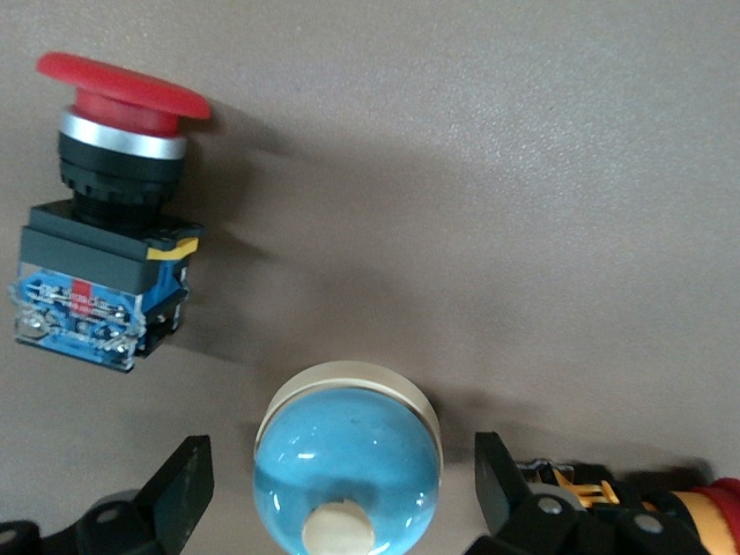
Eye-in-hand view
Query: From the viewpoint of someone looking back toward the camera, is the red push button seen at (110, 220) left of the blue bell seen at (347, 463)?
Result: No.
Query: To swap the places of the red push button seen at (110, 220) and the blue bell seen at (347, 463), which way in the image must the red push button seen at (110, 220) move, left or right?
Result: Right.
Query: If you slide a sheet of paper up over the printed photo from its bottom edge, which of the blue bell seen at (347, 463) or the red push button seen at (110, 220) gets hidden first?
Result: The blue bell.
